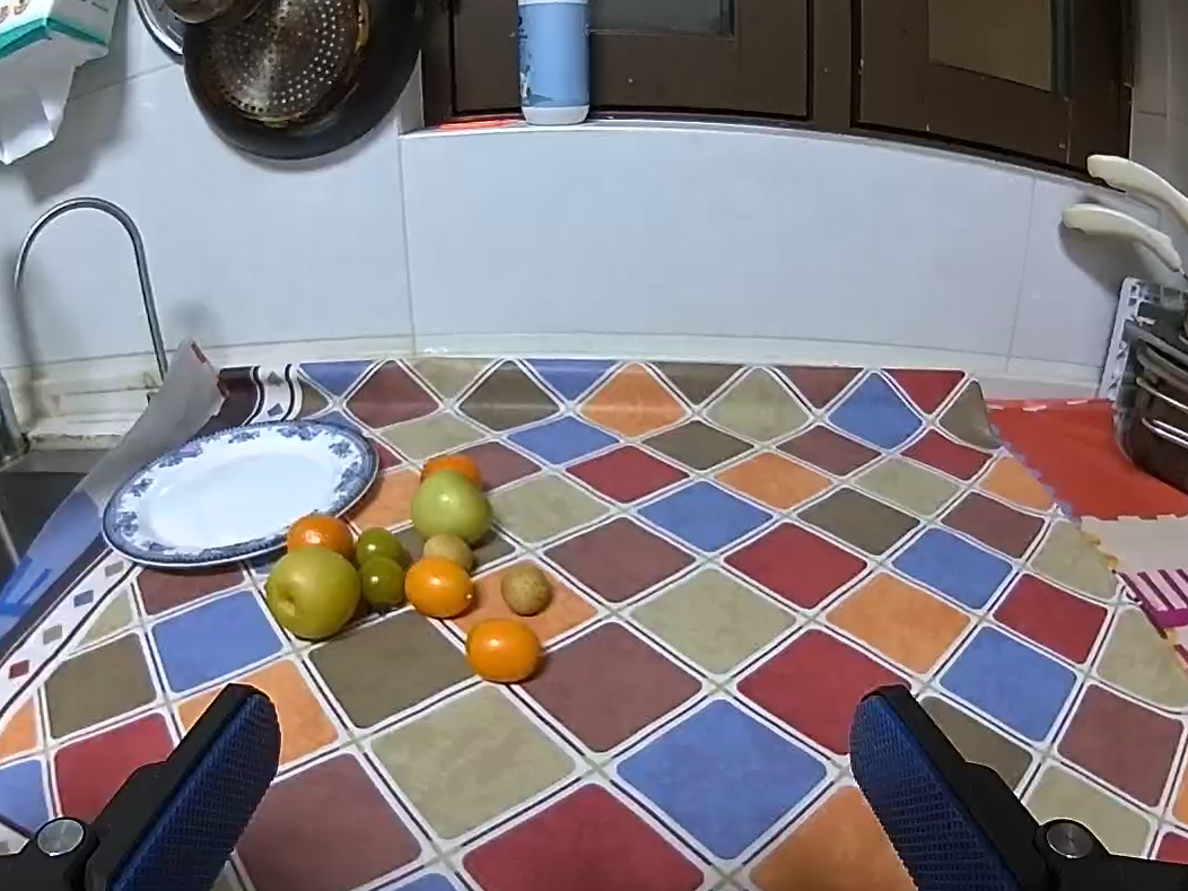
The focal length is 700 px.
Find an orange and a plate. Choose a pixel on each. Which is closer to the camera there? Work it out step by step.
Orange: at (500, 649), depth: about 31.9 cm
Plate: at (225, 496), depth: about 48.7 cm
Depths: 31.9 < 48.7
Closer to the camera: orange
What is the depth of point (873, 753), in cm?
9.7
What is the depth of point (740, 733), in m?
0.295
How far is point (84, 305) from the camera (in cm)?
62.1
